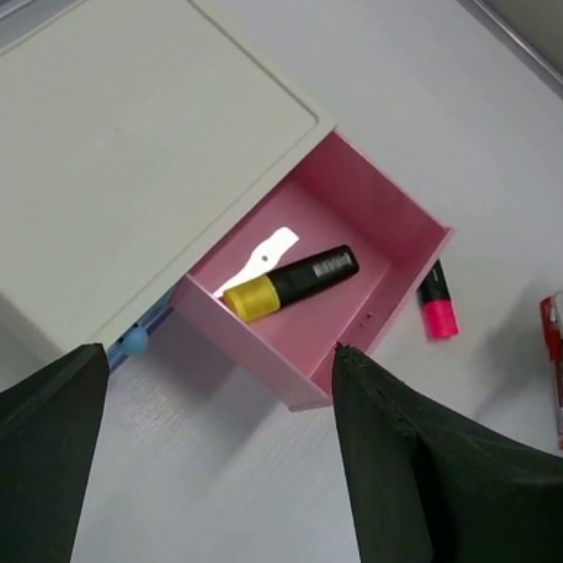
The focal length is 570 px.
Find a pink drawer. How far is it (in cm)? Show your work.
Pixel: (336, 200)
Opposite edges: (238, 361), (392, 183)
Apparent span = sqrt((392 - 238)**2 + (361 - 183)**2) = 235 px
Real span ~ 16.0 cm
Distance = focal length * real span / apparent span = 570 * 16.0 / 235 = 38.8 cm
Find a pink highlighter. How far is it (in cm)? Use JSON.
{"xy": [440, 316], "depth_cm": 52.3}
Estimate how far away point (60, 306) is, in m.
0.294
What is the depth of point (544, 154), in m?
0.638
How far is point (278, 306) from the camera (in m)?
0.392
